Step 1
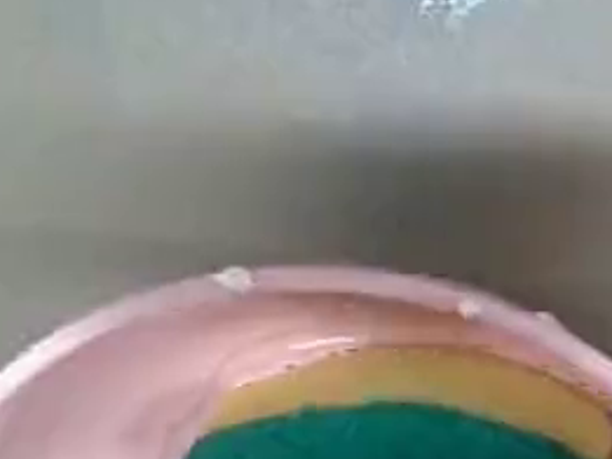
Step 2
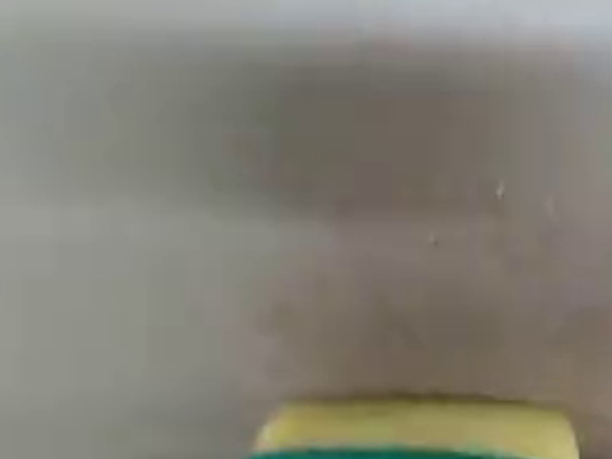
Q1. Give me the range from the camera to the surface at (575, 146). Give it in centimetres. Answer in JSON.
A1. {"result_cm": 18.7}

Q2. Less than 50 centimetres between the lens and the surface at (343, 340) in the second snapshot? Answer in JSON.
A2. {"result": true}

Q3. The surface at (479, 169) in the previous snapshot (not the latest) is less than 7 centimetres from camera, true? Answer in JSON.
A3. {"result": false}

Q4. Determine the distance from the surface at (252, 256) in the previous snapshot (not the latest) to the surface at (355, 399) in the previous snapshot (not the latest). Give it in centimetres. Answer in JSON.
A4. {"result_cm": 4.7}

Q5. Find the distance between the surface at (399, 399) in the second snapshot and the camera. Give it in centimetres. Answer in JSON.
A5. {"result_cm": 20.7}

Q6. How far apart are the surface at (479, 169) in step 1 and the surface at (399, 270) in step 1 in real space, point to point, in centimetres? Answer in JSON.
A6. {"result_cm": 2.4}

